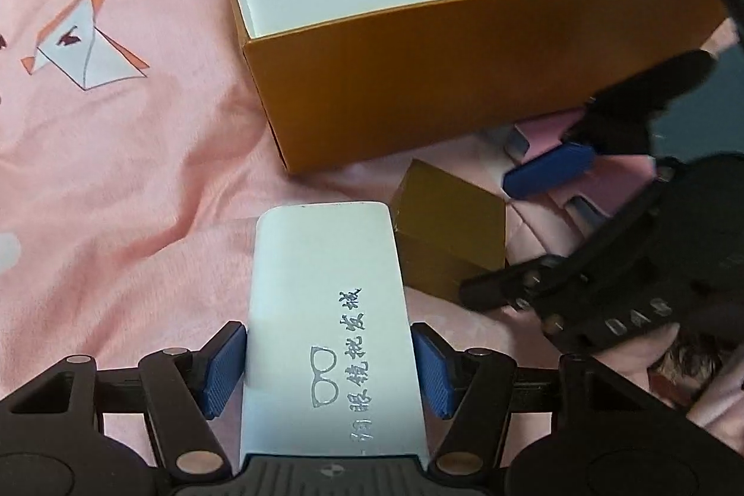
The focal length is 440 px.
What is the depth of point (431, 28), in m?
0.141
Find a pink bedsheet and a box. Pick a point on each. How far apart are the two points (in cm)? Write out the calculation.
Pink bedsheet: at (34, 218), depth ≈ 22.5 cm
Box: at (449, 224), depth ≈ 19.4 cm
Difference across the image ≈ 23.3 cm
Depth difference = 22.5 − 19.4 = 3.1 cm
Total distance = √(difference across the image² + depth difference²) = √(23.3² + 3.1²) = 23.5 cm
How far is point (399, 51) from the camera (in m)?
0.150
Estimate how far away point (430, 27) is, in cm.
14.0
